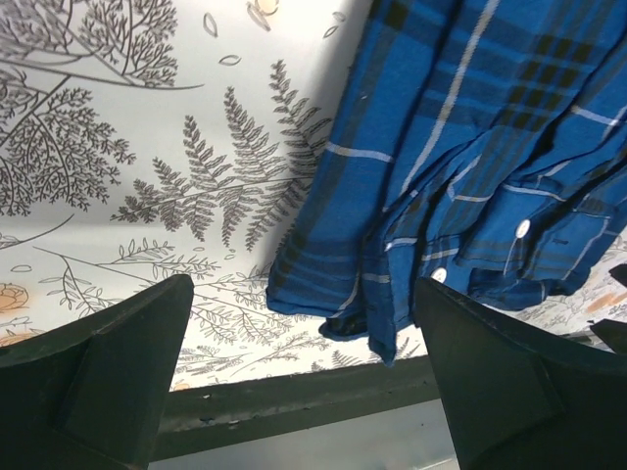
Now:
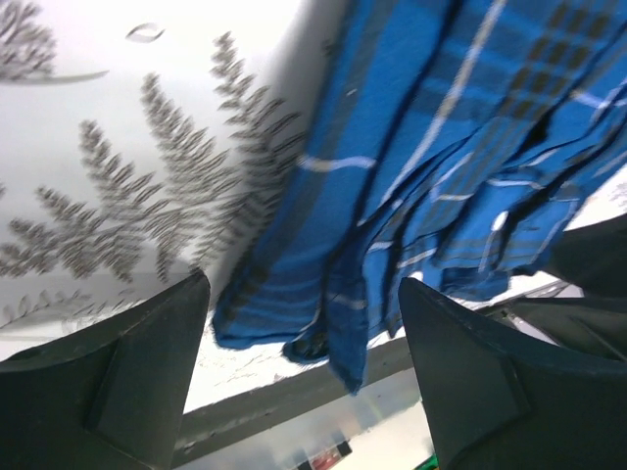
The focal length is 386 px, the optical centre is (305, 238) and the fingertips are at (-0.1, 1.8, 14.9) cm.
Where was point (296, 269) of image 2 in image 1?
[330, 241]
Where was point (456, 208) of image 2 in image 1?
[474, 209]
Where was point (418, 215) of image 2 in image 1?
[439, 213]
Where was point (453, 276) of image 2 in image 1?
[479, 279]
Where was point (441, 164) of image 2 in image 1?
[450, 162]
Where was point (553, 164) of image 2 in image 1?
[570, 176]
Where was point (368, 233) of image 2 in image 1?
[390, 217]
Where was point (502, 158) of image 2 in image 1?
[511, 164]
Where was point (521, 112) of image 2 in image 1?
[522, 122]
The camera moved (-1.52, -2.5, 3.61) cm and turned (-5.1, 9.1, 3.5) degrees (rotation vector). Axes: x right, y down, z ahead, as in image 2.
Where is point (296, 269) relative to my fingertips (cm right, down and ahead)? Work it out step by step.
In image 1: (330, 241)
Lens distortion: small
With the camera's turn undone = (330, 241) rotated by (5.1, -9.1, -3.5) degrees = (268, 207)
Shift in y = 207 - 269 = -62 px
Pixels from centre = 207 - 238 = -31 px
Depth = (focal length * move down - pixels from centre * move ahead) / shift = (386 * (-2.5) - (-31) * 3.61) / (-62) = (-965 - (-111.91)) / (-62) = -853.09 / (-62) = 13.8 cm
Right of the camera = (x - centre x) * depth / focal length = (296 - 305) * 13.8 / 386 = -0.3 cm
Down from the camera = (y - centre y) * depth / focal length = (269 - 238) * 13.8 / 386 = 1.1 cm
From the fingertips = (right, down, depth) - fingertips = (-0.3, 1.1, 13.8) - (-0.1, 1.8, 14.9) = (-0.2, -0.7, -1.1) cm
Between the fingers? maybe
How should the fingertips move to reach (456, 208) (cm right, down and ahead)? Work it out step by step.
In image 1: (474, 209)
Lens distortion: small
With the camera's turn undone = (474, 209) rotated by (5.1, -9.1, -3.5) degrees = (404, 169)
Shift in x = 404 - 456 = -52 px
Pixels from centre = 404 - 305 = 99 px
Depth = (focal length * move right - pixels from centre * move ahead) / shift = (386 * (-1.52) - 99 * 3.61) / (-52) = (-586.72 - 357.39) / (-52) = -944.11 / (-52) = 18.2 cm
Right of the camera = (x - centre x) * depth / focal length = (456 - 305) * 18.2 / 386 = 7.1 cm
Down from the camera = (y - centre y) * depth / focal length = (208 - 238) * 18.2 / 386 = -1.4 cm
From the fingertips = (right, down, depth) - fingertips = (7.1, -1.4, 18.2) - (-0.1, 1.8, 14.9) = (7.2, -3.2, 3.3) cm
Between the fingers? no
